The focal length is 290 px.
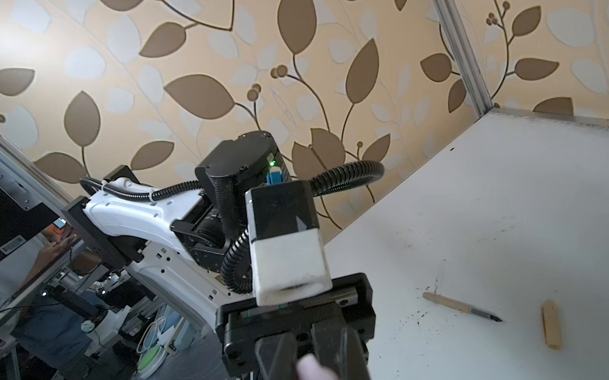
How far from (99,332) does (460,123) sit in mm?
1534

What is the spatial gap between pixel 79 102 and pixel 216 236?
0.601 meters

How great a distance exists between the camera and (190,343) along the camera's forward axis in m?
0.845

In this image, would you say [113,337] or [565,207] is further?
[113,337]

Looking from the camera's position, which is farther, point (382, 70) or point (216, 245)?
point (382, 70)

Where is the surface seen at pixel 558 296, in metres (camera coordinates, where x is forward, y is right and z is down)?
(0.369, 0.340, 0.133)

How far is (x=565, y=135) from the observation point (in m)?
0.551

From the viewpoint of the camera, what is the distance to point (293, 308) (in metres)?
0.179

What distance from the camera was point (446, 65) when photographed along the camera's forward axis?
0.780 metres

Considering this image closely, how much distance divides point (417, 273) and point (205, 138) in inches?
22.38

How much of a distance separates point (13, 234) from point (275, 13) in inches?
31.20

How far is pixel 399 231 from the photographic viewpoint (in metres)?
0.646

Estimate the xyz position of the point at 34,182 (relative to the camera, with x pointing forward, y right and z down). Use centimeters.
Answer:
(66.4, -60.2, -1.7)

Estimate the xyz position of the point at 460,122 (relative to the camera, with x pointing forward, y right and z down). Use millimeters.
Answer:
(843, 472, -191)

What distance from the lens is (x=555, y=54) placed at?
550 millimetres

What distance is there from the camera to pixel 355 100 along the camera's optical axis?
2.508 ft

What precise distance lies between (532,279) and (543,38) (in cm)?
46.0

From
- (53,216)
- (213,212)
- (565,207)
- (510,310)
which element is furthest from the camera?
(53,216)

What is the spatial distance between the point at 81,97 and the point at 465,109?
0.994 metres

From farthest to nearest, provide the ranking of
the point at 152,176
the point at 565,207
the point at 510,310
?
the point at 152,176 > the point at 565,207 > the point at 510,310

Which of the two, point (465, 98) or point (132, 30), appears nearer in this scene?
point (132, 30)

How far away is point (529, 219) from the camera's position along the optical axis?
0.473 m

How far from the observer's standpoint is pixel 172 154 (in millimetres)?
727
